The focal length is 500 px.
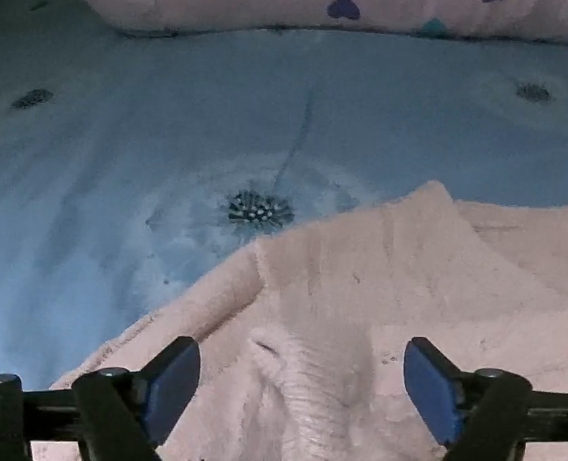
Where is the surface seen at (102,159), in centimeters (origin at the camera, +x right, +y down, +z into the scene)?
(-16.0, -6.2, 42.1)

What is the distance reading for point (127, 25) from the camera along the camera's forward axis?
2.234 feet

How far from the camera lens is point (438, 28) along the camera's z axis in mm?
610

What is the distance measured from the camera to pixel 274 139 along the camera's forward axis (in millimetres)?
428

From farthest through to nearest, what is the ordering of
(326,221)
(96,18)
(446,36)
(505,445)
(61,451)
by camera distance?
(96,18)
(446,36)
(326,221)
(61,451)
(505,445)

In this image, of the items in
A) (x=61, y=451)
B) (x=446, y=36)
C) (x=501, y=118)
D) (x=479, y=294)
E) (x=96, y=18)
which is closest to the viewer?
(x=61, y=451)

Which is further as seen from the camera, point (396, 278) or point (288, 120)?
point (288, 120)

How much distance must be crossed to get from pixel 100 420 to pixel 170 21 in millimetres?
676

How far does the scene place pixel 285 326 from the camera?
252mm

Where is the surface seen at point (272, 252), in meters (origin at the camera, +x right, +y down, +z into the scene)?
(-0.006, 0.012, 0.270)

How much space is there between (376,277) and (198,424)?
4.95 inches

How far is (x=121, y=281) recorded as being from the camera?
0.297m

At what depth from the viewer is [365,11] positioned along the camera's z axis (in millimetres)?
602

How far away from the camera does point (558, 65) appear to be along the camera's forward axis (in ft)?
1.856

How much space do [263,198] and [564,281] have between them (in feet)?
0.687

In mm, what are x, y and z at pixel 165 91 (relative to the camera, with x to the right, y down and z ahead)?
(-132, -154, 534)

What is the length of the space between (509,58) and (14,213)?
1.930ft

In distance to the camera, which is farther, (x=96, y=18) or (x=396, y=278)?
(x=96, y=18)

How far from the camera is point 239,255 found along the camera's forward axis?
0.879 feet

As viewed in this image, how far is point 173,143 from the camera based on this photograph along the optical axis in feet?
1.421

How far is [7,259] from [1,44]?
26.86 inches

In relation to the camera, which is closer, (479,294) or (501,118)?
(479,294)
